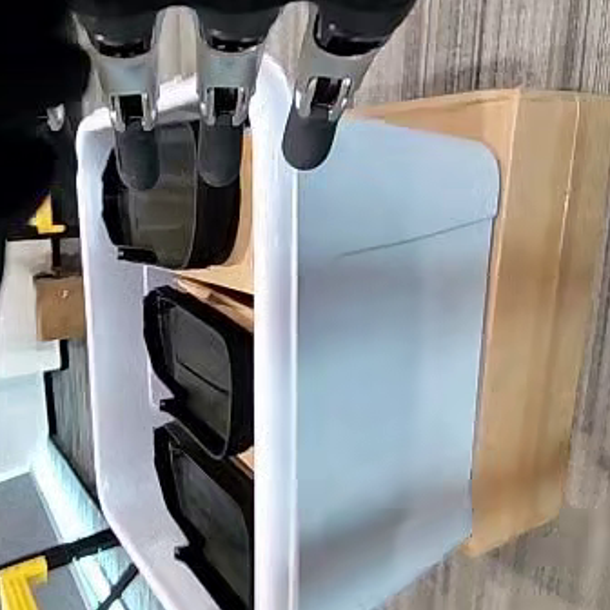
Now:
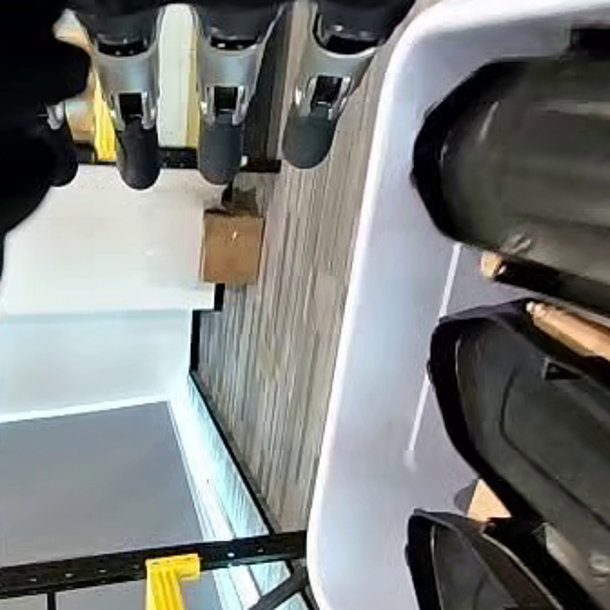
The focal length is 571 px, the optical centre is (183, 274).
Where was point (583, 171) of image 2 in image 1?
[164, 195]
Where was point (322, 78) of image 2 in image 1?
on the gripper
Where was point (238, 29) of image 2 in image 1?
on the gripper
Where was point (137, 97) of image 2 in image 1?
on the gripper
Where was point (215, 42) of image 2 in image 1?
on the gripper
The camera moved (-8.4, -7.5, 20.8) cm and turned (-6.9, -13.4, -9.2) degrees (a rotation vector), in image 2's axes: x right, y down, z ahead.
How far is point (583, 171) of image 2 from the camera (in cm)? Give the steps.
In image 1: (164, 195)
Lens distortion: small
With the camera's turn undone = (164, 195) rotated by (6.9, 13.4, 9.2) degrees = (319, 130)
Disparity in x = 319 - 583 = -264 px
Pixels from centre = 319 - 183 = 136 px
Depth = (focal length * move right - pixels from centre * move ahead) / disparity = (571 * (-8.4) - 136 * 20.8) / (-264) = (-4796.4 - 2828.8) / (-264) = -7625.2 / (-264) = 28.9 cm
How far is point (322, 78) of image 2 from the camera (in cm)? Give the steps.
In image 1: it moves with the camera, so can't triangulate
Depth by eye ~ 13.7 cm
